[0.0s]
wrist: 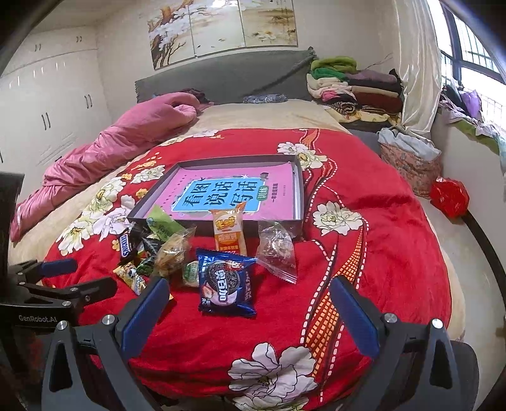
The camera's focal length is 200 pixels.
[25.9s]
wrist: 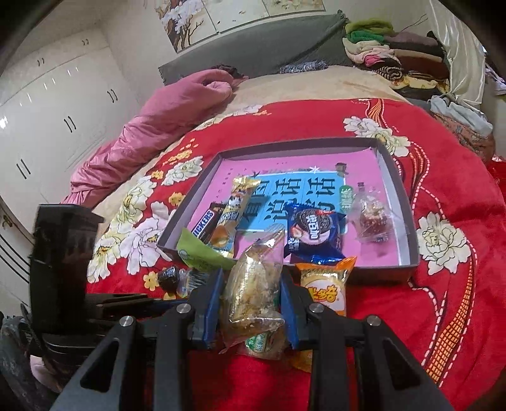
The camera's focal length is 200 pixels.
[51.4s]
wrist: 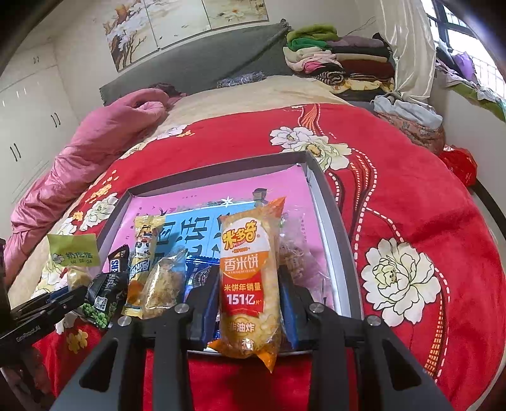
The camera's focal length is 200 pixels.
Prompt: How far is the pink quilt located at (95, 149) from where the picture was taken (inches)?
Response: 20.7 in.

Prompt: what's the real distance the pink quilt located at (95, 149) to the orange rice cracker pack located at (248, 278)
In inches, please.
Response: 31.2 in.

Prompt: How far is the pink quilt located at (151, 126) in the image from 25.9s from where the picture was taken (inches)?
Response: 25.5 in.

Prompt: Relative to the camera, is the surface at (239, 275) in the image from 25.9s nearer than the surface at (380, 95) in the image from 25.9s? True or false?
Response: True.

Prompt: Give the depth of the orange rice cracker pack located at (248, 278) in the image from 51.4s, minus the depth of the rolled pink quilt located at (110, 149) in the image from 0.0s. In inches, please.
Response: -21.9 in.

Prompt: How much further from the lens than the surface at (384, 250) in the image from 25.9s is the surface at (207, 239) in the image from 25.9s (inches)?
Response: 3.2 in.

